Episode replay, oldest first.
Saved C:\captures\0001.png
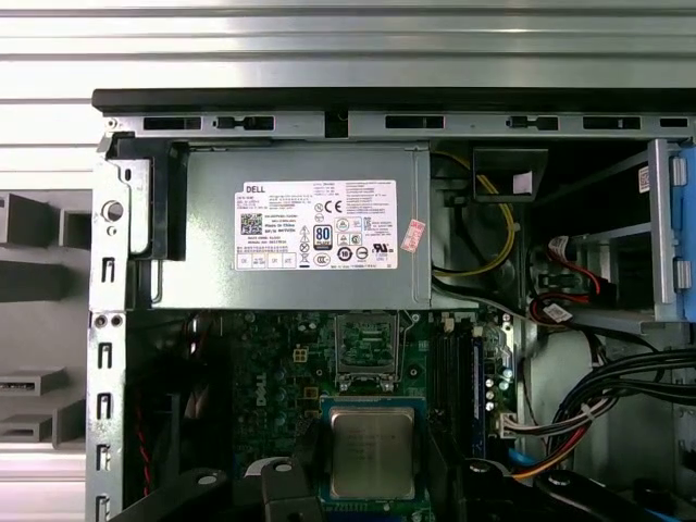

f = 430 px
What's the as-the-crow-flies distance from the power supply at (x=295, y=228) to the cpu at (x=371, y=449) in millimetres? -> Approx. 105 mm.
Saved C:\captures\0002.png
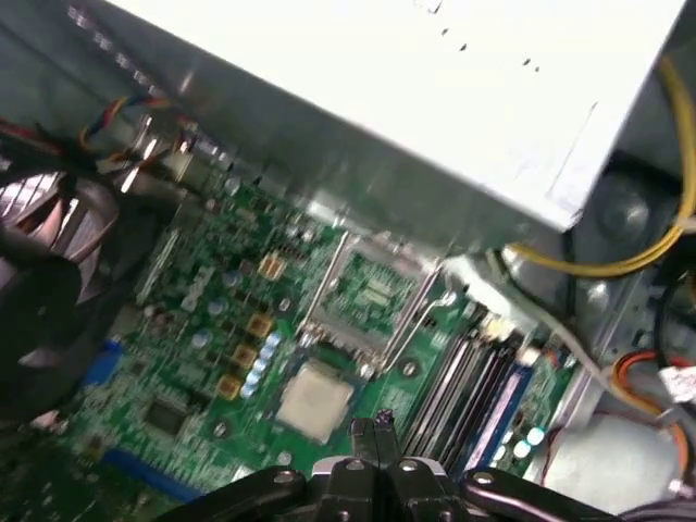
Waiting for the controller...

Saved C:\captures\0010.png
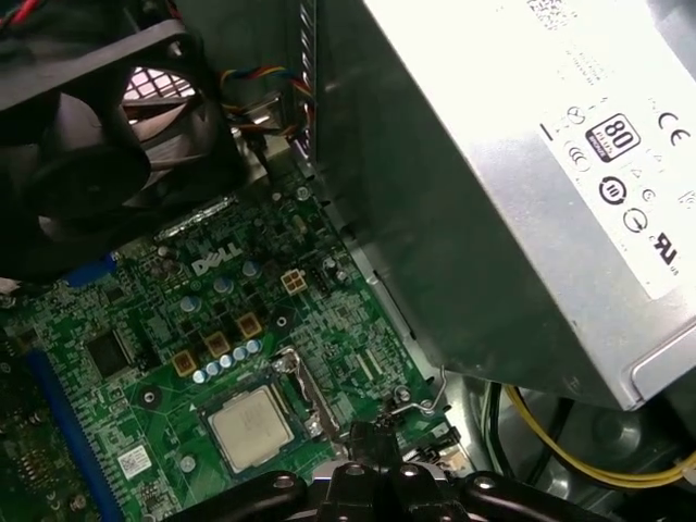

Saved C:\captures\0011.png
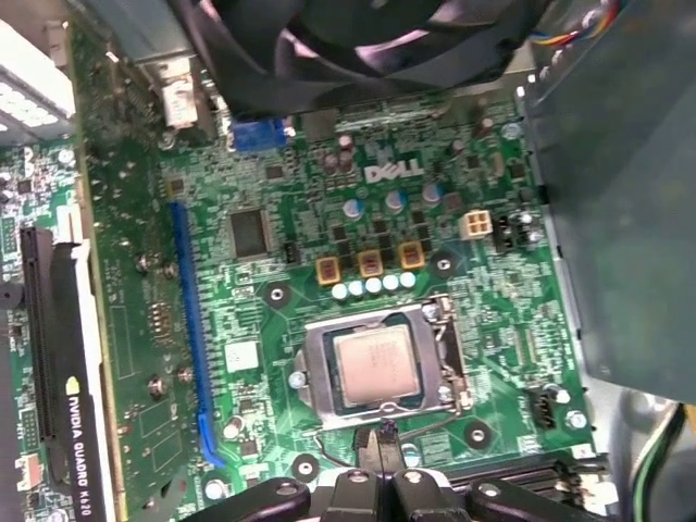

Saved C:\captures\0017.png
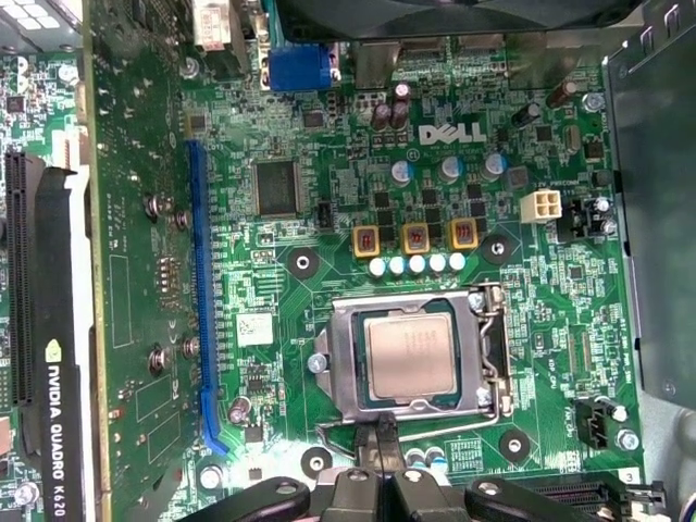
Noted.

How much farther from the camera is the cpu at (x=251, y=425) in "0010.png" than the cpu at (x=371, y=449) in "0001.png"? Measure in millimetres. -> 60 mm.
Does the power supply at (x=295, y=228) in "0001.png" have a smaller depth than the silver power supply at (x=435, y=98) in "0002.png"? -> No.
